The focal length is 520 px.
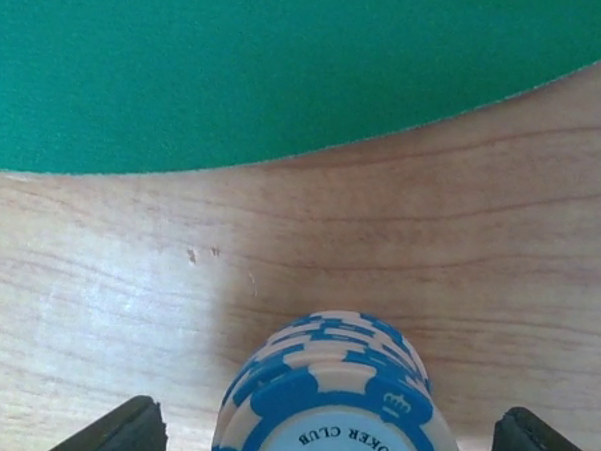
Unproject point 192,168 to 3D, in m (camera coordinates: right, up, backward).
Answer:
(-0.022, 0.011, -0.108)

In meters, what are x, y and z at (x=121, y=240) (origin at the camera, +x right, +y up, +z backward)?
(-0.038, -0.003, -0.114)

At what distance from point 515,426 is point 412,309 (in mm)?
34

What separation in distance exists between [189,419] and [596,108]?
0.109 m

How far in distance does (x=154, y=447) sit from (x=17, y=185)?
0.064m

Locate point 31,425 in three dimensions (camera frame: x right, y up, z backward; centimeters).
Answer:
(-6.4, -4.8, -12.5)

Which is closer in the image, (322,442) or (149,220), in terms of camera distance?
(322,442)

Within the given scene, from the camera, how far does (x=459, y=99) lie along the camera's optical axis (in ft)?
0.323

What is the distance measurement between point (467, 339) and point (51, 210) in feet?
0.307

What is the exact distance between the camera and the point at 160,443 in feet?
0.295

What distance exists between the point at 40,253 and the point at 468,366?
97mm

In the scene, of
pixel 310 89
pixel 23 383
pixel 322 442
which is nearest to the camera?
pixel 322 442

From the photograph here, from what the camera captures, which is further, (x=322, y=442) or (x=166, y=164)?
(x=166, y=164)

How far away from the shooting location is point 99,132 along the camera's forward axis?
108 mm

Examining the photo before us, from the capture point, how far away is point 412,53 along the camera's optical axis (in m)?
0.098

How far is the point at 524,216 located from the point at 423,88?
33 millimetres

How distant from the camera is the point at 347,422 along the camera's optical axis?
79 mm

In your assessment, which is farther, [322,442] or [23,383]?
[23,383]

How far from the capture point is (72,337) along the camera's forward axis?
120mm

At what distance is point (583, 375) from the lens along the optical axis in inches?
4.21

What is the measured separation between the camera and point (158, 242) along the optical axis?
113mm

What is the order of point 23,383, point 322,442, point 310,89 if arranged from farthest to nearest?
point 23,383, point 310,89, point 322,442

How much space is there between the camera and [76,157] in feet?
0.361
